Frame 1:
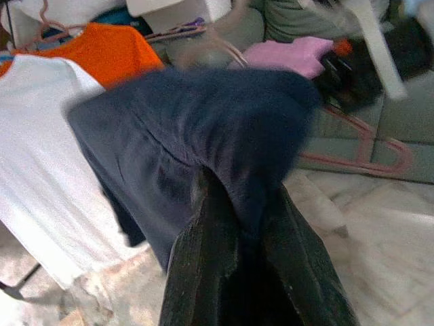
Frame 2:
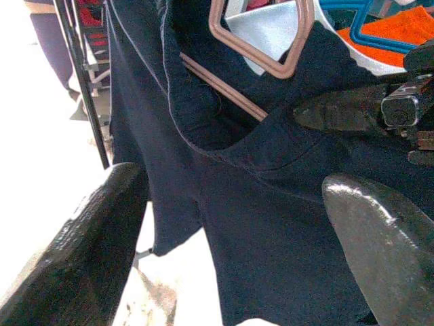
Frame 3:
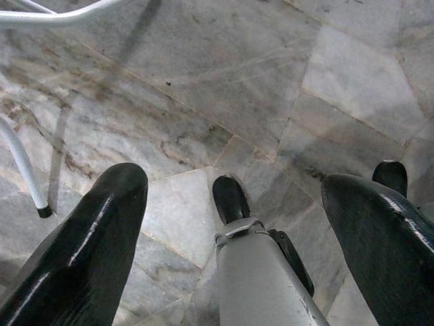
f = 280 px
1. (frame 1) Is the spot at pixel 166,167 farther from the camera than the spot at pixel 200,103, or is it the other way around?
the spot at pixel 166,167
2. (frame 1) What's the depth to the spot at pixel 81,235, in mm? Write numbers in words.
seven hundred eighty-eight millimetres
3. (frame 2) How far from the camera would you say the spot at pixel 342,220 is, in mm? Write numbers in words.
eighty-nine millimetres
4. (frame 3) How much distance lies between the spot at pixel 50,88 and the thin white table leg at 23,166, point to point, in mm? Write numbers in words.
one hundred ninety-six millimetres
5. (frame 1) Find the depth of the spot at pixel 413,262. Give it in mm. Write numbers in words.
eight hundred ten millimetres
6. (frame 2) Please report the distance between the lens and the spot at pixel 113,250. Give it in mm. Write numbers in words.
seventy millimetres
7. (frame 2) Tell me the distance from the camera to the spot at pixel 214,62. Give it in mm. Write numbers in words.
two hundred nineteen millimetres
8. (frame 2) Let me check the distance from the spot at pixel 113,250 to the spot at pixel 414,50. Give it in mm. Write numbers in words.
one hundred forty-two millimetres
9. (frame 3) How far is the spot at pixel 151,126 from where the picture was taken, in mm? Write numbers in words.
six hundred thirty-eight millimetres
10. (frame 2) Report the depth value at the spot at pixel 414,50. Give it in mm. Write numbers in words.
one hundred eighteen millimetres
